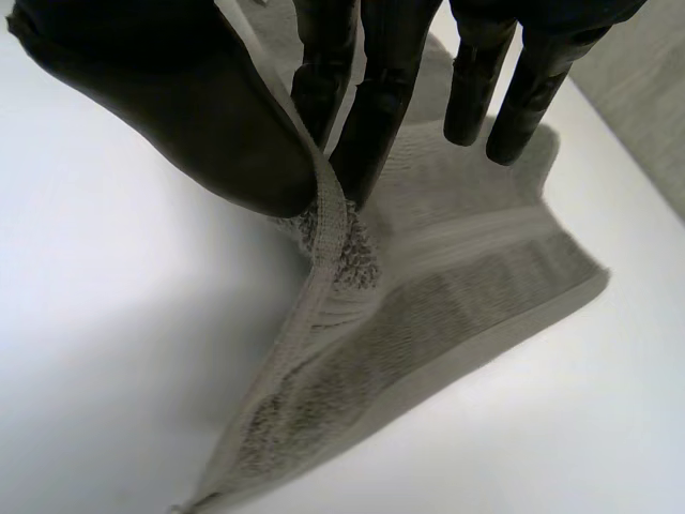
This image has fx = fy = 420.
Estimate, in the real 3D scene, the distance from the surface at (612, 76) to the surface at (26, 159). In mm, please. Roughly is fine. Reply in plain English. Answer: Straight-line distance, the surface at (612, 76) to the surface at (26, 159): 757 mm.
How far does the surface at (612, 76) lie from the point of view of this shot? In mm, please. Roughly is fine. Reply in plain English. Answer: Relative to the camera, the surface at (612, 76) sits at a depth of 643 mm.
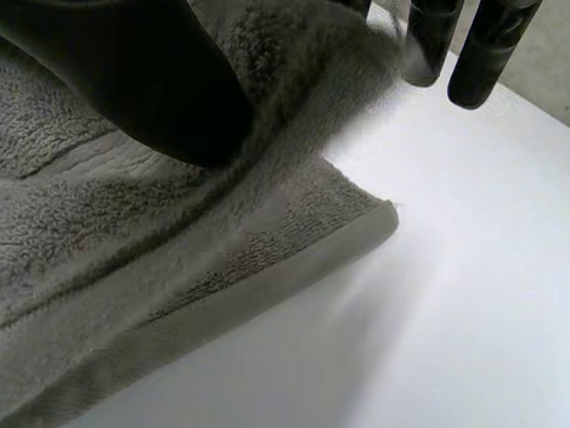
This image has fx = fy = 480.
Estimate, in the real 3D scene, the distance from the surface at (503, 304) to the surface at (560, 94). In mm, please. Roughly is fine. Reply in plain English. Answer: Straight-line distance, the surface at (503, 304) to the surface at (560, 94): 429 mm.
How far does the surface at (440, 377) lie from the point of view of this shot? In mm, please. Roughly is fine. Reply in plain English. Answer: Relative to the camera, the surface at (440, 377) sits at a depth of 258 mm.
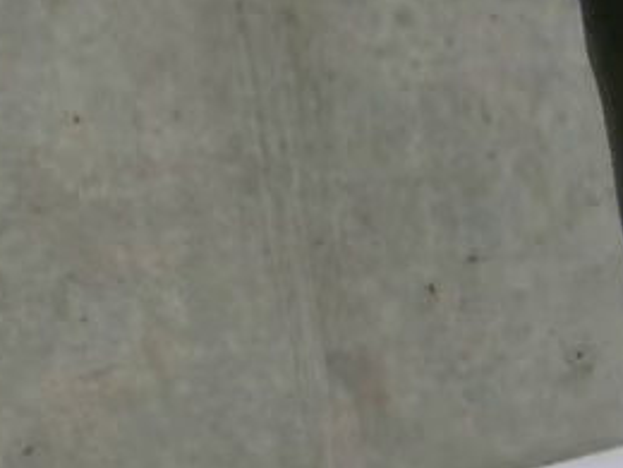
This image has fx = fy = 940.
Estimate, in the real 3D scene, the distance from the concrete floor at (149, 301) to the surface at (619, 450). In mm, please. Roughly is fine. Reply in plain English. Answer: Straight-line distance, the concrete floor at (149, 301) to the surface at (619, 450): 385 mm.
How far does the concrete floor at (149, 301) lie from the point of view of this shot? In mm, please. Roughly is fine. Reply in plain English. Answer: Relative to the camera, the concrete floor at (149, 301) sits at a depth of 649 mm.
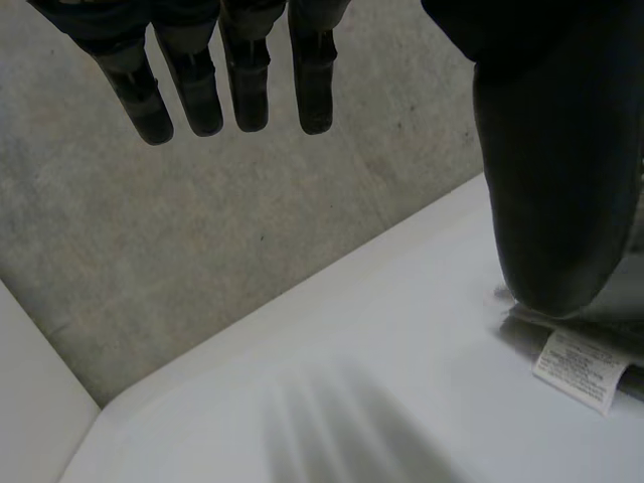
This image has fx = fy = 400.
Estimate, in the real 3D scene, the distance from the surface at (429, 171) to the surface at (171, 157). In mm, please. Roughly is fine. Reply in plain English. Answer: Straight-line distance, the surface at (429, 171) to the surface at (171, 157): 442 mm.
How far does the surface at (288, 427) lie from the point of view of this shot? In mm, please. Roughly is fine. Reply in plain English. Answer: Relative to the camera, the surface at (288, 427) sits at a depth of 312 mm.
